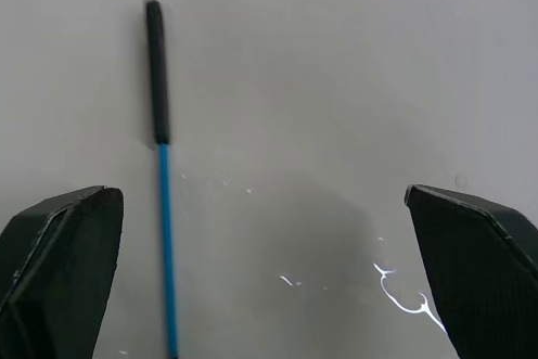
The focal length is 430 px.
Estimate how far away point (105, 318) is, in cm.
10.1
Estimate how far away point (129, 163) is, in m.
0.11
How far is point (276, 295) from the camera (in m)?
0.11
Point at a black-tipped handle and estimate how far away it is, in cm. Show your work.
Position in the image: (154, 13)
Edge pixels: (153, 0), (162, 144)
Span in the image = √((162 - 153)² + (144 - 0)²) = 144 px
Physical span ≈ 3.9 cm
Distance from the camera = focal length × physical span / span in the image = 430 × 3.9 / 144 = 11.6 cm
